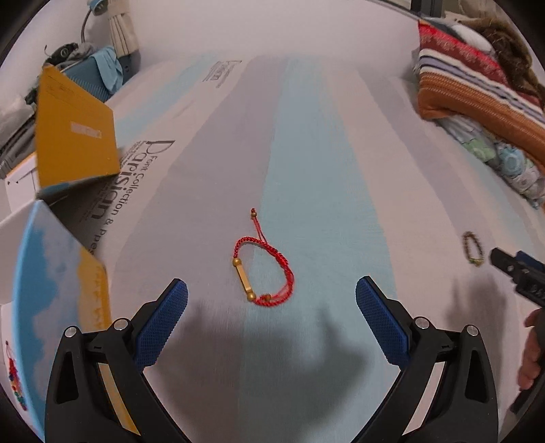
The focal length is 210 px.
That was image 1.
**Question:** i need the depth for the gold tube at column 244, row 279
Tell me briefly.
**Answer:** About 0.179 m from the camera.

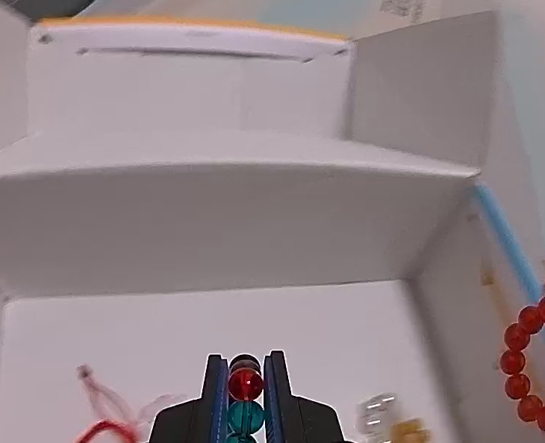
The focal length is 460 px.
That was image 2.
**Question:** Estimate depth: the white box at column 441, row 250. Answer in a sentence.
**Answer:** The white box at column 441, row 250 sits about 0.339 m away.

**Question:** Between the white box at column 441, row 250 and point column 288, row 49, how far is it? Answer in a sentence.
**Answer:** That's roughly 0.267 m.

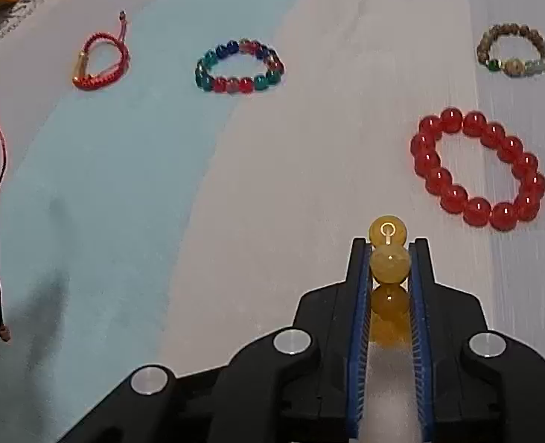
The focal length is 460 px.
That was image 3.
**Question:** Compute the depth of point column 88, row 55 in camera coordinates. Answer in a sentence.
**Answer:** Point column 88, row 55 sits about 0.355 m away.

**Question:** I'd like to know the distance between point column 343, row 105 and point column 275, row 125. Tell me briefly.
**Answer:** 0.044 m

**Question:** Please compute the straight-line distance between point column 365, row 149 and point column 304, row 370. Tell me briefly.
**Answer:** ~0.188 m

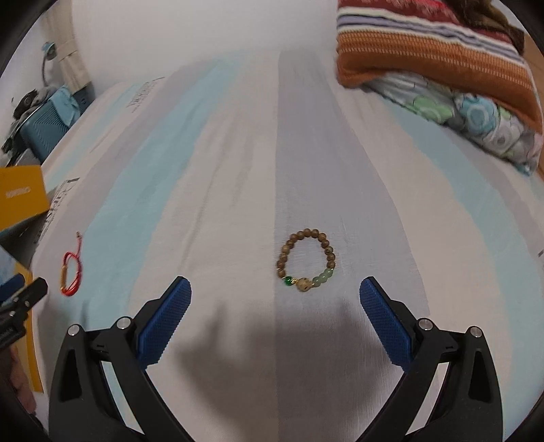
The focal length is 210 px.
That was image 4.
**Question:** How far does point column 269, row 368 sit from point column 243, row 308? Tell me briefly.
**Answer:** roughly 0.057 m

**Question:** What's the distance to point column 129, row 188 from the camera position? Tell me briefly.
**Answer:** 0.275 m, roughly.

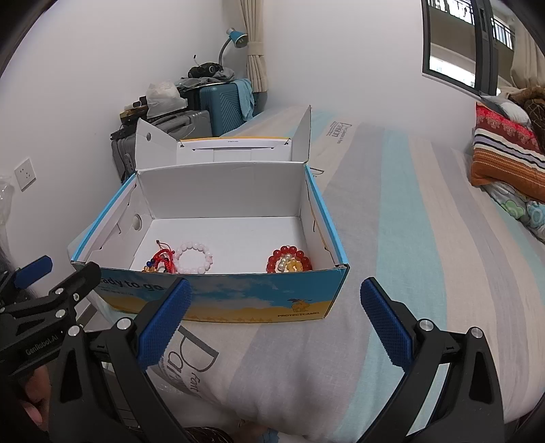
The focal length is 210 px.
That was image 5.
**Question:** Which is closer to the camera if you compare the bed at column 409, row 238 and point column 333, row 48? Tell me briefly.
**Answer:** Looks like the bed at column 409, row 238.

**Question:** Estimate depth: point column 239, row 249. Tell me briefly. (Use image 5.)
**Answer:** Depth: 0.359 m.

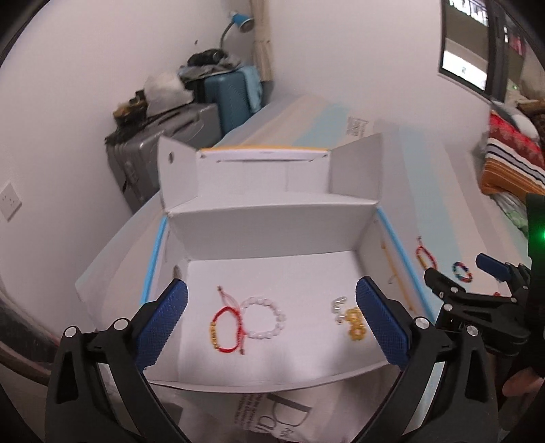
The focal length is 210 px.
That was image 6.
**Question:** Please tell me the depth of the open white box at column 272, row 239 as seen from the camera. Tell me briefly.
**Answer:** Depth: 0.349 m.

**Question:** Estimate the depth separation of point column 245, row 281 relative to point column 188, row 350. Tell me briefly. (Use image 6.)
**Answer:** 0.089 m, approximately.

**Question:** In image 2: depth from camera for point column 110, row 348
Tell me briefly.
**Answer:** Around 0.288 m.

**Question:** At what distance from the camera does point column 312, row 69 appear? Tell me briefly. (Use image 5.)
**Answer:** 1.015 m or so.

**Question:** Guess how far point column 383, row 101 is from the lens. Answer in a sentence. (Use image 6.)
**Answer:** The depth is 0.910 m.

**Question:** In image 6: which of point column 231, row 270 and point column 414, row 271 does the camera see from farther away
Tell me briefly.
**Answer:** Point column 231, row 270, I'd say.

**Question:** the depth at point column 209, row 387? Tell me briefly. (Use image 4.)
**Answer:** Maybe 0.125 m.

